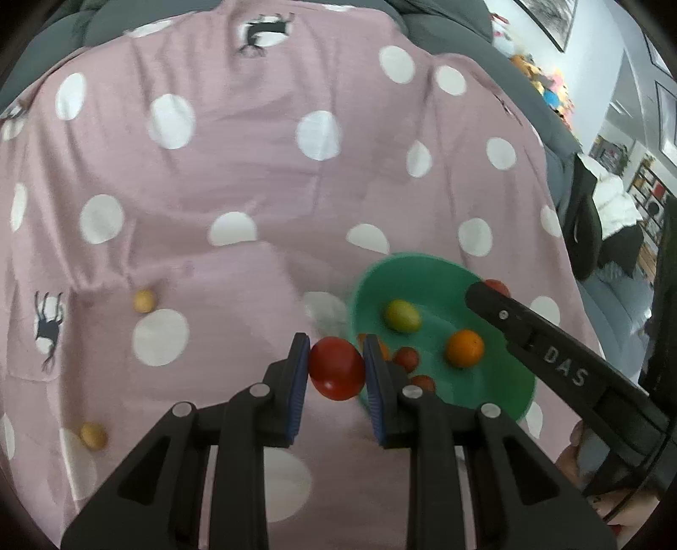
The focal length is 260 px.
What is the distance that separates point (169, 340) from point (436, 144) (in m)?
0.510

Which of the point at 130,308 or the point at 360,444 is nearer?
the point at 360,444

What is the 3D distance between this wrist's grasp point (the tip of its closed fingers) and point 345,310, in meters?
0.163

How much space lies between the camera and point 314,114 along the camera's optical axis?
289 millimetres

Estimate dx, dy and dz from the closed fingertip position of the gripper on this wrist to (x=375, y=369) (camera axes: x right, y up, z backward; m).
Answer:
(0.014, 0.001, 0.039)

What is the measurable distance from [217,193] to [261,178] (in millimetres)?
64

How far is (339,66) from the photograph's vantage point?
26.3 centimetres

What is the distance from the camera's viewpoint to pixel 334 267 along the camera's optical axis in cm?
32.8

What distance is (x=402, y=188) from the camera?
0.425m

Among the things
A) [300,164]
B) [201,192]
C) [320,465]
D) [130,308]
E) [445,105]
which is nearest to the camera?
[320,465]

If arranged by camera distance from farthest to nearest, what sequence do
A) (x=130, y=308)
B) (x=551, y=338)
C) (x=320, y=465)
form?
1. (x=130, y=308)
2. (x=320, y=465)
3. (x=551, y=338)

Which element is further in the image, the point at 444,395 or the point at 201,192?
the point at 201,192

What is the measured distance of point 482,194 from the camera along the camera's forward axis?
40.5 cm

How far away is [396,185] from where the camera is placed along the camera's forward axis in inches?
16.51

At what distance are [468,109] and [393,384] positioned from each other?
0.511 m

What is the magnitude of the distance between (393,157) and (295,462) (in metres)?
0.429

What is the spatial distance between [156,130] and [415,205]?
41.6 centimetres

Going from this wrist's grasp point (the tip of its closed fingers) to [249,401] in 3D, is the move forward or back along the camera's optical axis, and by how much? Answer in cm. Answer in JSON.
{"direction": "back", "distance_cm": 5.9}

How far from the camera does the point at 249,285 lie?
28.0 centimetres

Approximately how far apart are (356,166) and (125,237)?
34.3 centimetres

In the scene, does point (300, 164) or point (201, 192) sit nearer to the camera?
point (201, 192)

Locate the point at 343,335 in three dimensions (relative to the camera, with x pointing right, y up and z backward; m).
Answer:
(0.005, -0.060, -0.260)

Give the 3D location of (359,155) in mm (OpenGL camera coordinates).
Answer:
(31, 181, -359)

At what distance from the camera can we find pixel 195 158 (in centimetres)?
26.3

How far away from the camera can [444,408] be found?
0.220 ft

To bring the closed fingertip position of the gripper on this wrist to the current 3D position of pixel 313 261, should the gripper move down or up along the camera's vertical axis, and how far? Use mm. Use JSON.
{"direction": "up", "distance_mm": 53}

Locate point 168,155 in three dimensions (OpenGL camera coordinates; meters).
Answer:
(-0.211, 0.150, -0.245)
